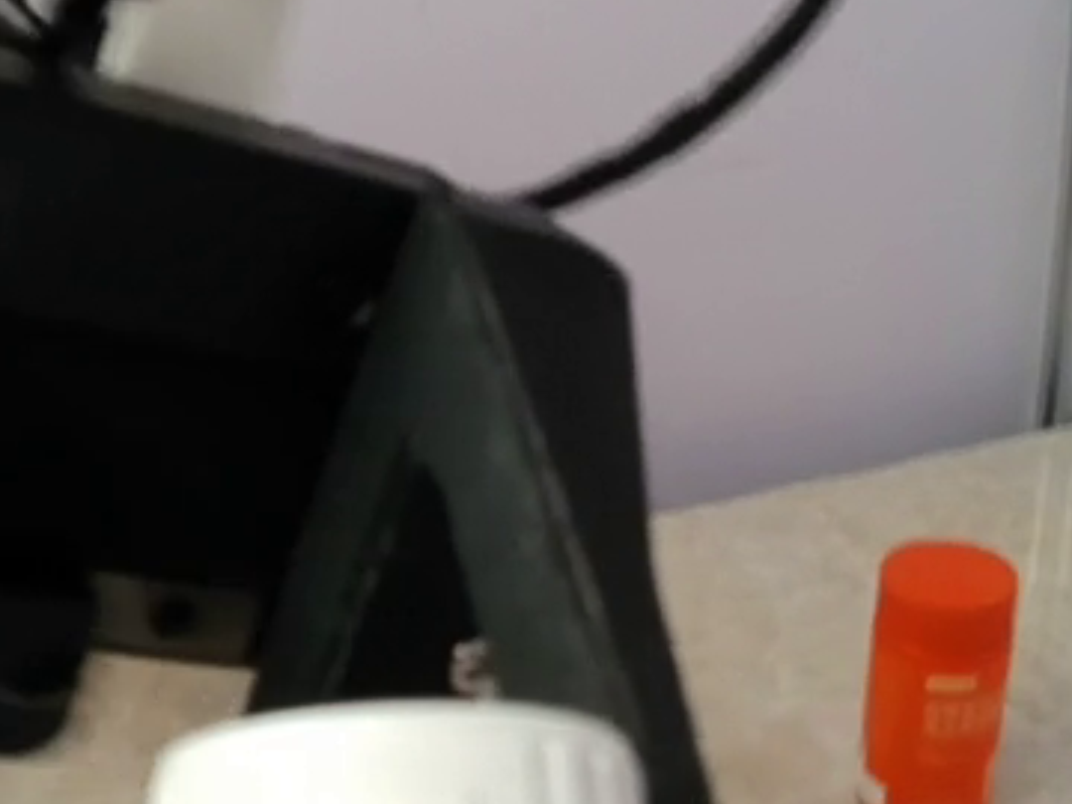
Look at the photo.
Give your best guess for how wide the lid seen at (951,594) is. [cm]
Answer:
approx. 4.7cm
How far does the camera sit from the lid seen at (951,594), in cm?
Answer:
approx. 52.2cm
